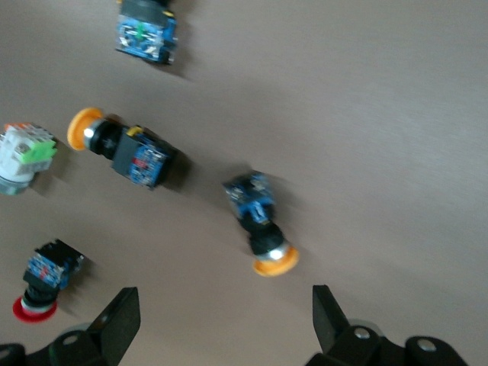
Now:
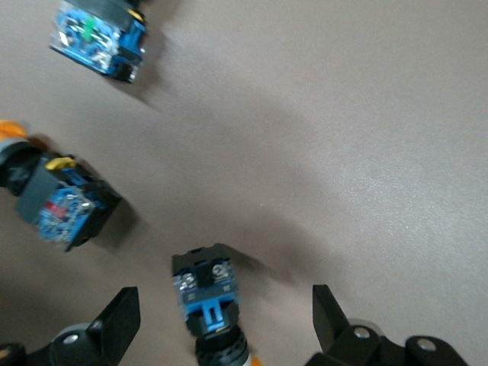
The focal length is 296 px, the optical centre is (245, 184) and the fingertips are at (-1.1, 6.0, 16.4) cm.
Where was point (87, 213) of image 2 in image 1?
[160, 161]
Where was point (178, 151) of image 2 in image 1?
[212, 109]
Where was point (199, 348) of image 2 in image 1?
[252, 236]
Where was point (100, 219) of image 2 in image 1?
[168, 166]
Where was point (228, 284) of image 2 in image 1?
[266, 193]
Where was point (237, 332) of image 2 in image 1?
[276, 227]
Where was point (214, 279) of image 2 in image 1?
[256, 190]
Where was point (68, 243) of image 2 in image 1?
[151, 185]
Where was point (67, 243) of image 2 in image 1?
[151, 185]
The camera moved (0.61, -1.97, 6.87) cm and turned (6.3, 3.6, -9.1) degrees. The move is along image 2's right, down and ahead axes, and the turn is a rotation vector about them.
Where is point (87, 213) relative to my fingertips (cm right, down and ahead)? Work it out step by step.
Same point in image 1: (160, 161)
Lens distortion: small
Corrected for the turn = (160, 161) rotated by (-6.3, -3.6, 9.1) degrees = (142, 178)
Parallax in x = 142 - 87 = 55 px
Pixels from centre = 142 - 245 = -103 px
Depth = (focal length * move right - pixels from centre * move ahead) / parallax = (296 * 0.61 - (-103) * 6.87) / 55 = (180.56 - (-707.61)) / 55 = 888.17 / 55 = 16.1 cm
Right of the camera ≈ -8.7 cm
Down from the camera ≈ 1.6 cm
Offset = (right, down, depth) - fingertips = (-8.7, 1.6, 16.1) - (-1.1, 6.0, 16.4) = (-7.6, -4.4, -0.3) cm
Between the fingers? no
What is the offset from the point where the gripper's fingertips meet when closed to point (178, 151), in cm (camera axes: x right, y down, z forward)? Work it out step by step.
Same point in image 1: (212, 109)
Lens distortion: small
Corrected for the turn = (212, 109) rotated by (-6.3, -3.6, 9.1) degrees = (204, 137)
Parallax in x = 204 - 178 = 26 px
Pixels from centre = 204 - 245 = -41 px
Depth = (focal length * move right - pixels from centre * move ahead) / parallax = (296 * 0.61 - (-41) * 6.87) / 26 = (180.56 - (-281.67)) / 26 = 462.23 / 26 = 17.8 cm
Right of the camera = (x - centre x) * depth / focal length = (178 - 245) * 17.8 / 296 = -4.0 cm
Down from the camera = (y - centre y) * depth / focal length = (151 - 184) * 17.8 / 296 = -2.0 cm
Offset = (right, down, depth) - fingertips = (-4.0, -2.0, 17.8) - (-1.1, 6.0, 16.4) = (-2.9, -8.0, 1.4) cm
Between the fingers? no
